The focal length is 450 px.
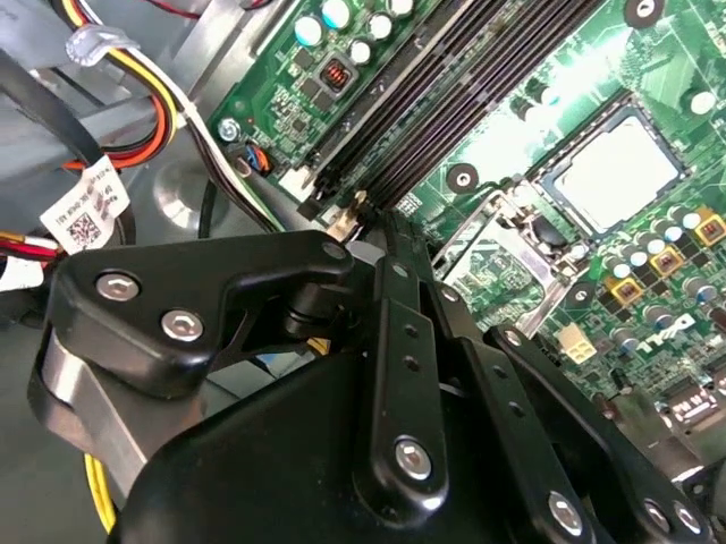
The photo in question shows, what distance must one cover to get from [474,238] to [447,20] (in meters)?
0.072

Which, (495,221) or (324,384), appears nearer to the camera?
(324,384)

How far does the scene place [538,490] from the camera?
2.67 inches

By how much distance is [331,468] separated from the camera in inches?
2.54

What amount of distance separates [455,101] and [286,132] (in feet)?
0.193

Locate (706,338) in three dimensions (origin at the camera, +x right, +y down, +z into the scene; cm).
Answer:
(15.7, 3.1, 20.2)

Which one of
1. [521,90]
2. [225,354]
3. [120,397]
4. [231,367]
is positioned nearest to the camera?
[120,397]

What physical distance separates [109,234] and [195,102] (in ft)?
0.262

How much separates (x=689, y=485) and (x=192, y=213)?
22.5 cm

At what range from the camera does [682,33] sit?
142 mm

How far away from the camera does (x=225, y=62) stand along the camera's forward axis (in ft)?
0.507

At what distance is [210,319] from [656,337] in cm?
20.5

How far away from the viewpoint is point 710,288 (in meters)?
0.179

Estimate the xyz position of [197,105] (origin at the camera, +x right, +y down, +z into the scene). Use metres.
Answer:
(-0.059, -0.059, 0.160)

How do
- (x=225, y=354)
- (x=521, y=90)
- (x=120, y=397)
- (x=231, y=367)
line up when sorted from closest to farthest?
(x=120, y=397), (x=225, y=354), (x=521, y=90), (x=231, y=367)

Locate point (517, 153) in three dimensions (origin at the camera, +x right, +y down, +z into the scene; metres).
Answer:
(0.056, -0.042, 0.162)

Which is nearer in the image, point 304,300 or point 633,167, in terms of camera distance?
point 304,300

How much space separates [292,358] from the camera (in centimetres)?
22.0

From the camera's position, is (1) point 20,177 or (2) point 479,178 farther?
(2) point 479,178

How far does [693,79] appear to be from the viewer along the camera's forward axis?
5.86 inches

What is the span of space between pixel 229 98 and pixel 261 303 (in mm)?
87

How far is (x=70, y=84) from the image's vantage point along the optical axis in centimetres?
15.4

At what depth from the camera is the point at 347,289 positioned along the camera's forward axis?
0.365 feet
